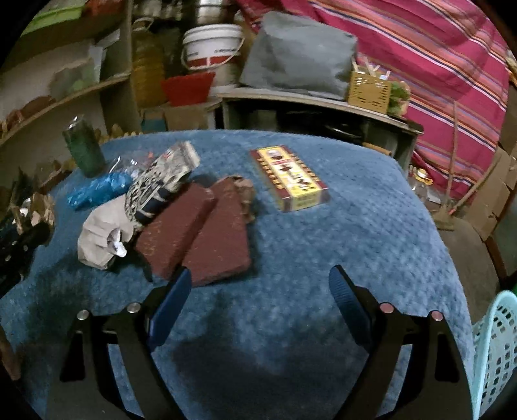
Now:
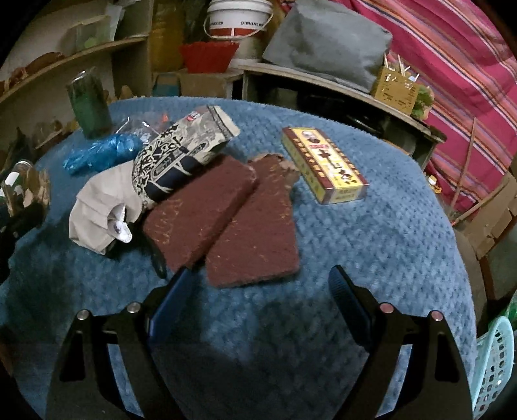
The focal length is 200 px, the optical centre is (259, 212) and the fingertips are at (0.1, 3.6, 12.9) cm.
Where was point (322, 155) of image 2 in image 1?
[284, 169]
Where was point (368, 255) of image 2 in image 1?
[328, 250]
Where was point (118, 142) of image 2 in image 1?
[112, 180]
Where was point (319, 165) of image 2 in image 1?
[278, 179]
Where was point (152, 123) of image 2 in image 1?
[141, 160]
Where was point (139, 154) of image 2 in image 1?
[129, 189]
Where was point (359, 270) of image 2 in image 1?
[318, 264]
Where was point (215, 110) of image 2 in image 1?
[184, 145]
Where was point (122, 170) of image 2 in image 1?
[117, 202]
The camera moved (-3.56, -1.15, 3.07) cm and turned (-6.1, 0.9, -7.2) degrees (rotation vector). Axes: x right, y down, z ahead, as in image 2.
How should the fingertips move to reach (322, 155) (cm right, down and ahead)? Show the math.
Match in image 1: (284, 169)
Lens distortion: too large to triangulate
Estimated depth: about 20.7 cm
Right of the camera: about 7.1 cm
Down from the camera: about -6.2 cm
From the fingertips = (right, down, depth) - fingertips = (7.1, -6.2, 20.7) - (0.1, 3.6, 12.9) = (7.0, -9.8, 7.8) cm
Between the fingers? no
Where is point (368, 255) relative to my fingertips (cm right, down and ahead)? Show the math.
Match in image 1: (328, 250)
Lens distortion: too large to triangulate
Estimated depth: about 14.7 cm
Right of the camera: about 9.2 cm
Down from the camera: about 3.6 cm
From the fingertips = (right, down, depth) - fingertips = (9.2, 3.6, 14.7) - (0.1, 3.6, 12.9) = (9.1, 0.0, 1.8) cm
Between the fingers? no
